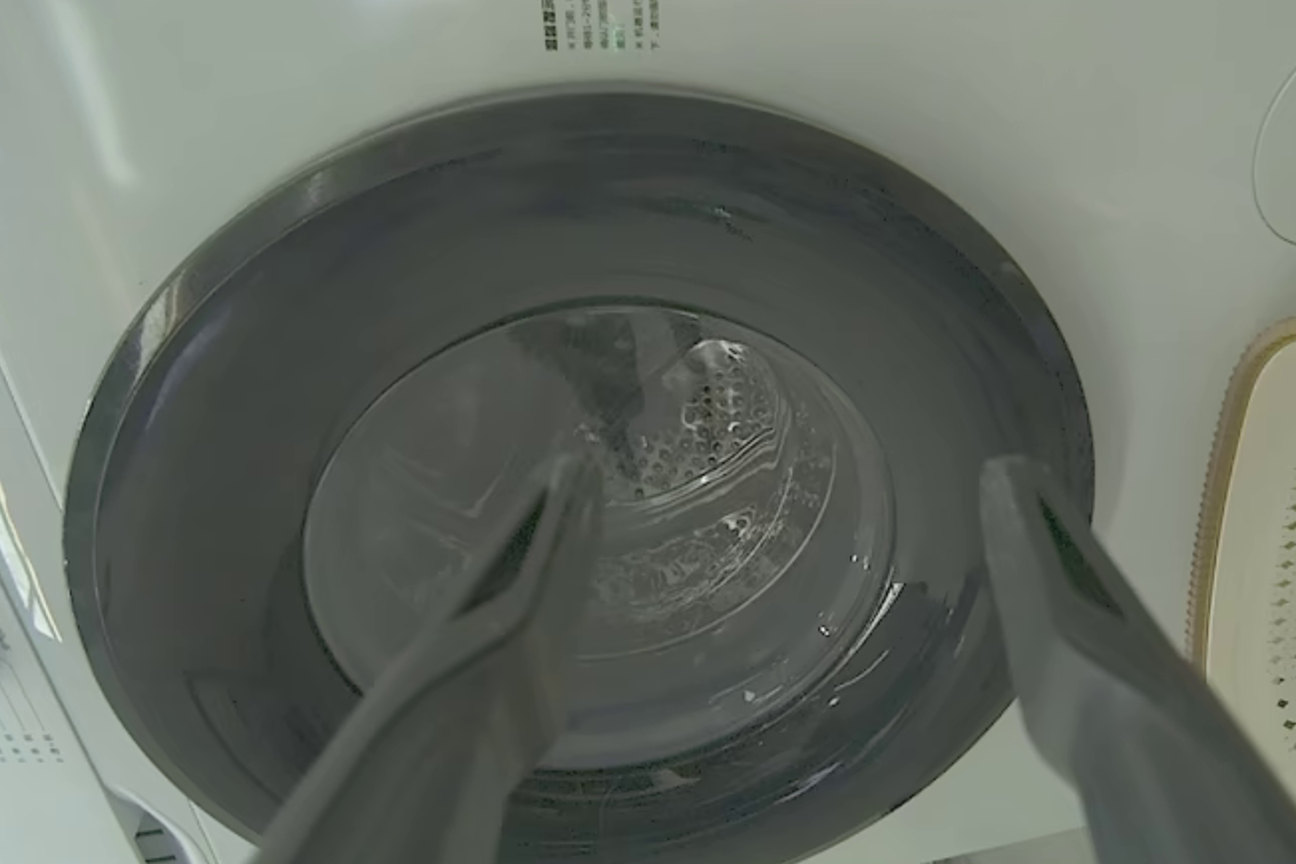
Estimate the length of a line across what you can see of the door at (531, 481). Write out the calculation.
Physical size ≈ 39.5 cm
Opposite edges: (115, 357), (967, 611)
Size in the image = √((967 − 115)² + (611 − 357)²) = 889 px
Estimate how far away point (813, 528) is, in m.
0.51
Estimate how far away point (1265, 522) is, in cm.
49.4
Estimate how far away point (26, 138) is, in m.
0.33
